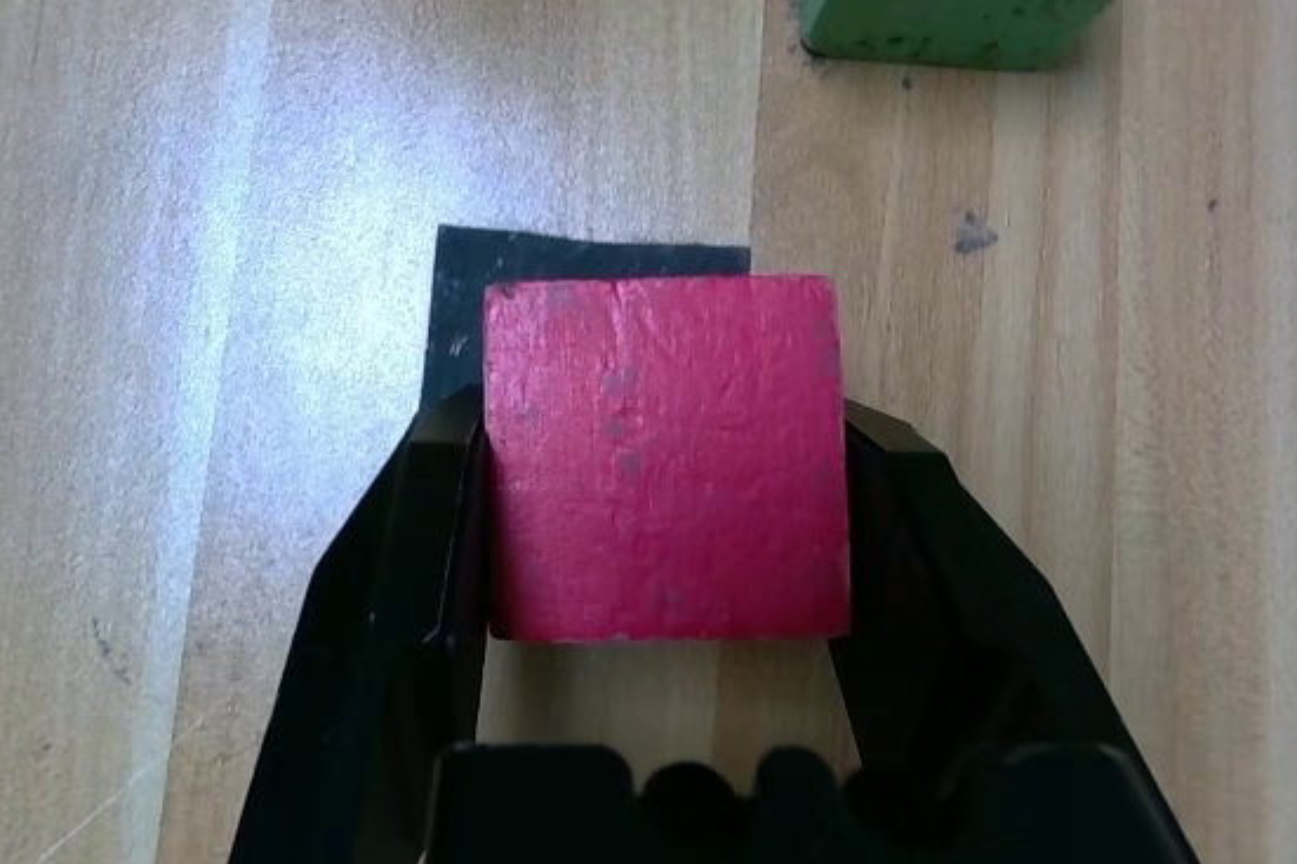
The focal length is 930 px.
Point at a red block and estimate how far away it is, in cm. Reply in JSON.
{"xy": [664, 413], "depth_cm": 10.9}
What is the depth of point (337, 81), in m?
0.155
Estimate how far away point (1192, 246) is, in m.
0.146
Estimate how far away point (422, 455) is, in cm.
10.1
